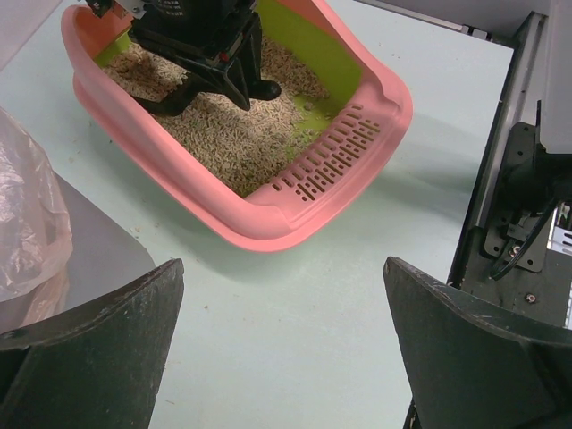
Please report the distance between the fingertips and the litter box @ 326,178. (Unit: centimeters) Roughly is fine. About 22 cm straight-line.
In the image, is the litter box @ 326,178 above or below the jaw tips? The litter box @ 326,178 appears above the jaw tips in the image.
